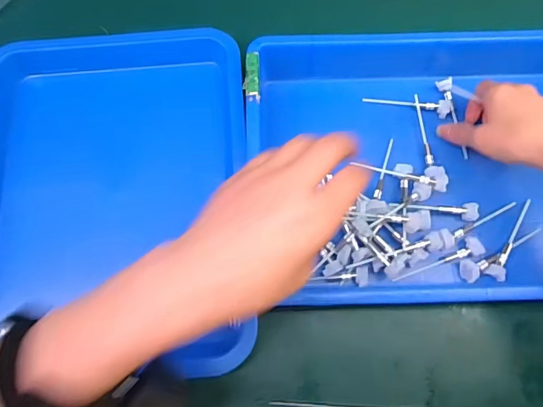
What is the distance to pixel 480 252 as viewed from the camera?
37.9 centimetres

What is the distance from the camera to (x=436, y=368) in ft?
1.216

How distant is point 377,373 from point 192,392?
0.156 meters

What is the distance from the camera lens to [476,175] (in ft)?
1.358

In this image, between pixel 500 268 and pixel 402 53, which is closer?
pixel 500 268

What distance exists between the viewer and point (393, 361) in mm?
373

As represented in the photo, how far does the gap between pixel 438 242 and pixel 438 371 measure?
0.108 meters

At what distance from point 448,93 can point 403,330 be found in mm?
235

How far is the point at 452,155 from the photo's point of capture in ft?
1.360

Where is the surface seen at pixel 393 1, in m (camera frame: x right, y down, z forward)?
(0.200, -0.332, 0.665)

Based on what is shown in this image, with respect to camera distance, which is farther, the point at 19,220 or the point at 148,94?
the point at 148,94

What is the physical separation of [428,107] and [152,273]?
1.052 feet

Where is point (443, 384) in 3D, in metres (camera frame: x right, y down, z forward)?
(0.145, 0.150, 0.367)

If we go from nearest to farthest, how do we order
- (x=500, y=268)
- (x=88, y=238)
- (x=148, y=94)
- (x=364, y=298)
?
1. (x=364, y=298)
2. (x=500, y=268)
3. (x=88, y=238)
4. (x=148, y=94)

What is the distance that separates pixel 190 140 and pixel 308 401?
0.368m

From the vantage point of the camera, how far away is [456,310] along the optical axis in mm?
381

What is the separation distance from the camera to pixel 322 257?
1.250 ft

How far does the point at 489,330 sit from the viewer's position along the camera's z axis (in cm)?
37.6

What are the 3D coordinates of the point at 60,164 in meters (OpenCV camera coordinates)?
(-0.227, -0.043, 0.460)

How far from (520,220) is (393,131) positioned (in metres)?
0.143

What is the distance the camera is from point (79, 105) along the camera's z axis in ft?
1.586

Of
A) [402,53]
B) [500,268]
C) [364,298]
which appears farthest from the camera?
[402,53]

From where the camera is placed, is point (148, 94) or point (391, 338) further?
point (148, 94)
